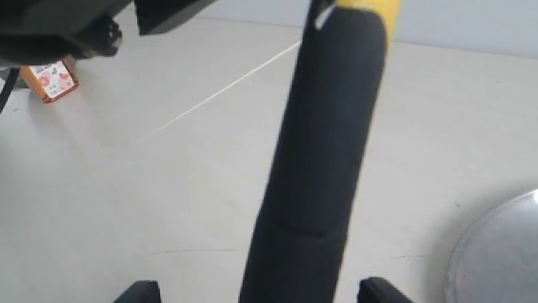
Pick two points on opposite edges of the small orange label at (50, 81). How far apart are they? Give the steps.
Actual size ≈ 10.6 cm
Opposite edges: (28, 86), (76, 76)
Apparent size = sqrt((76 - 28)^2 + (86 - 76)^2) = 49 px
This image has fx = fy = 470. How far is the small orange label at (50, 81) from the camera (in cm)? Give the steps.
Distance from the camera = focal length * actual size / apparent size = 470 * 10.6 / 49 = 101.7 cm
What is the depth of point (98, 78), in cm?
104.9
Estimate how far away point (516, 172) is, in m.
0.392
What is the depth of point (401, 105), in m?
0.537
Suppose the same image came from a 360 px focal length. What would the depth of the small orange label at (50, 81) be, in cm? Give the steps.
Distance from the camera = focal length * actual size / apparent size = 360 * 10.6 / 49 = 77.9 cm
